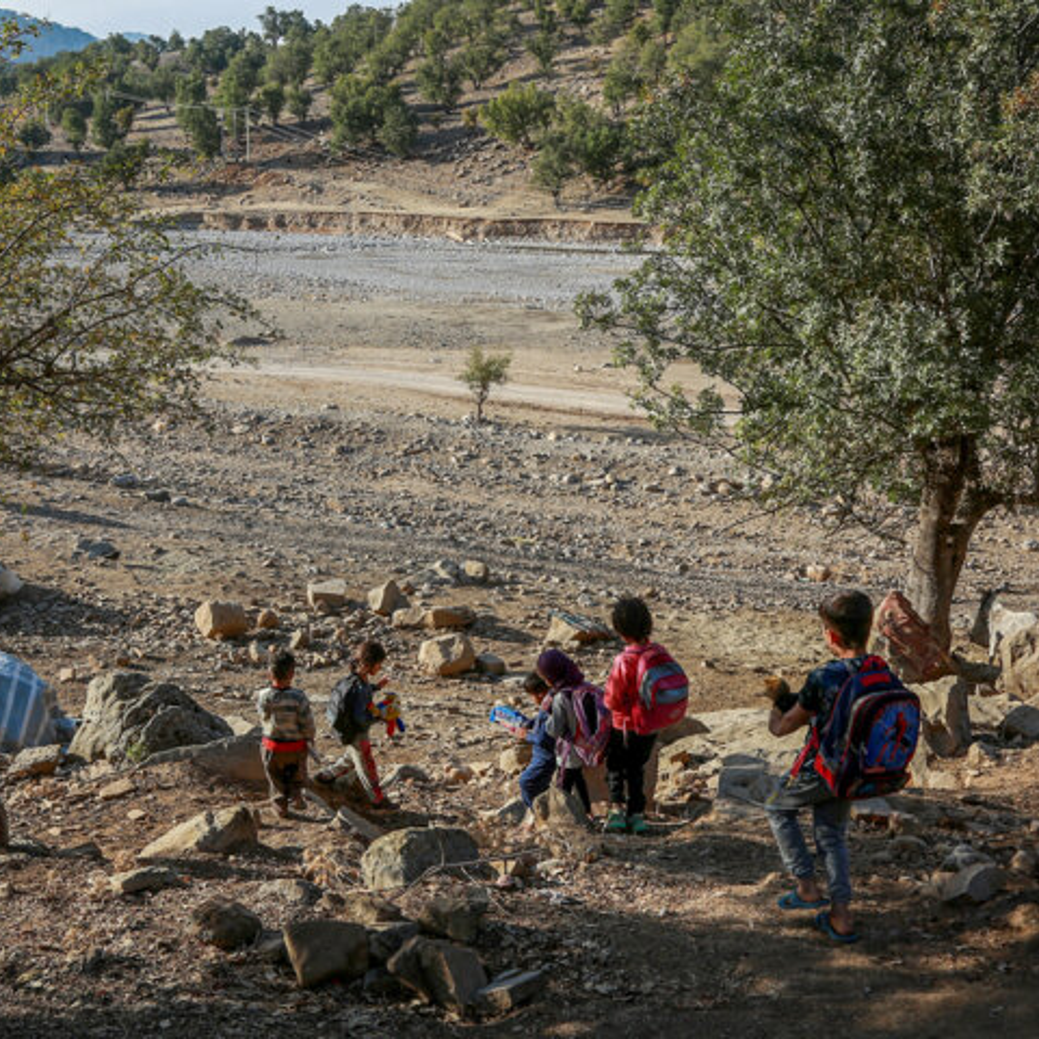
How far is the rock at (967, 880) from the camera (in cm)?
571.9
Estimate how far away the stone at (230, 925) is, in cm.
580.9
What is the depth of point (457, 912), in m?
5.734
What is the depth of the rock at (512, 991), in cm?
521.9
